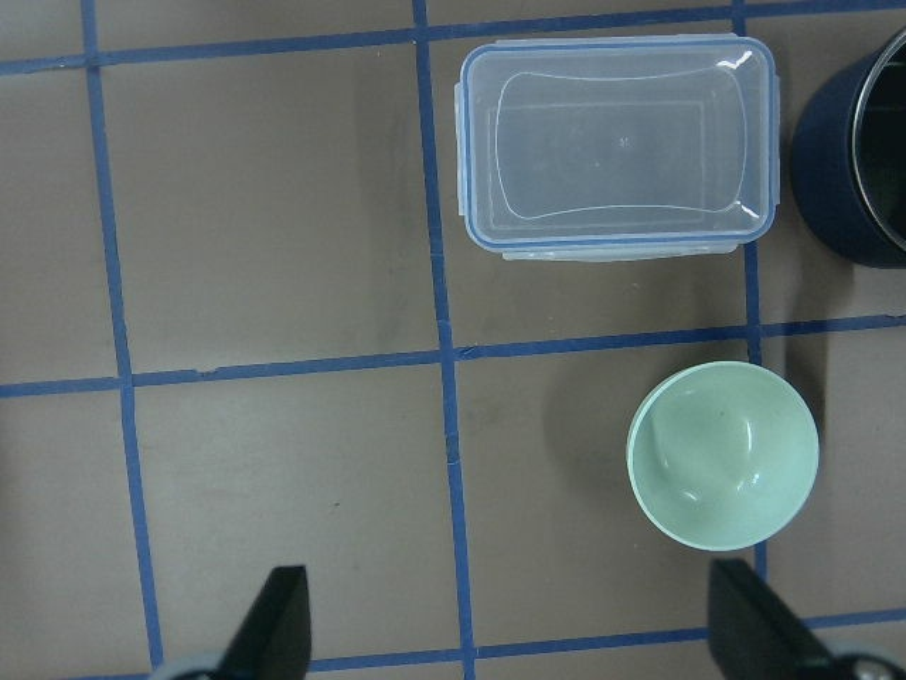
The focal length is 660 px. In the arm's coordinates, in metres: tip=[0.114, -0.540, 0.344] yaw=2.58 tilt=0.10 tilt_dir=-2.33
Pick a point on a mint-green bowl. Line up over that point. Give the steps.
Mint-green bowl: pixel (722, 446)
Going straight down, the gripper lands at: (465, 408)
Error right in the image ≈ 0.196 m
Error up in the image ≈ -0.034 m
Image right, in the arm's axes = (cos(yaw), sin(yaw)) = (cos(2.58), sin(2.58)) = (-0.846, 0.533)
Image up, in the arm's axes = (-sin(yaw), cos(yaw)) = (-0.533, -0.846)
Move = error right * image right + error up * image up = 0.196 * (-0.846, 0.533) + (-0.034) * (-0.533, -0.846) = (-0.148, 0.133) m
New position = tip + move = (0.114, -0.540) + (-0.148, 0.133) = (-0.034, -0.407) m
Length of the move = sqrt((-0.148)^2 + 0.133^2) = 0.199 m
Lined up to begin with (within 0.02 m)? 0.199 >= 0.02, so no
